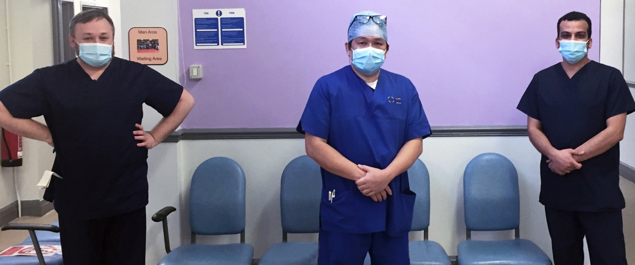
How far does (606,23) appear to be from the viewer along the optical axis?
114 inches

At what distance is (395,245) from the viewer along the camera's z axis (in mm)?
2125

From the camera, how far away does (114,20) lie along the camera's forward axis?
6.26 meters

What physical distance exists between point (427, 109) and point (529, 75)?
0.56 m

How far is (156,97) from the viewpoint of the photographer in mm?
2287

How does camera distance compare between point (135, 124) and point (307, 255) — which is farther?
point (307, 255)

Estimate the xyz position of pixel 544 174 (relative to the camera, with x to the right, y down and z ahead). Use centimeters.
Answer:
(103, 19, 253)

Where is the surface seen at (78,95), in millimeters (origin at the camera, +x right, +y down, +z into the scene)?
(-880, -137, 2055)

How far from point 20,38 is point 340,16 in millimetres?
2974

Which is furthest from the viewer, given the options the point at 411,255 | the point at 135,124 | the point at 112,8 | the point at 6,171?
the point at 112,8

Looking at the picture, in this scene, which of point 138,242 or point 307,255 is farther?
point 307,255

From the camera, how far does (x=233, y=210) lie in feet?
9.31

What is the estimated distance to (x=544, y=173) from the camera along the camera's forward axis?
8.32ft

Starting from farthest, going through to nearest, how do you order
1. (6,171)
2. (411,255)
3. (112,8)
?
(112,8)
(6,171)
(411,255)

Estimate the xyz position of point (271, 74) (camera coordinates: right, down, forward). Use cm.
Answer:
(-25, -31, 301)

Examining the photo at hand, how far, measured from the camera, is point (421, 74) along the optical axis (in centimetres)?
297

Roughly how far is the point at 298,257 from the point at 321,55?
1.07 metres

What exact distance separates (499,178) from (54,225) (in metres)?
2.11

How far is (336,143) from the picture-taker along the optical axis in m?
2.14

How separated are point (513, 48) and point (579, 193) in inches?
35.2

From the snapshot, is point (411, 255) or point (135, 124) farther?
point (411, 255)

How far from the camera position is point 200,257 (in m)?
2.58

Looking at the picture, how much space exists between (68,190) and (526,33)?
7.57 ft
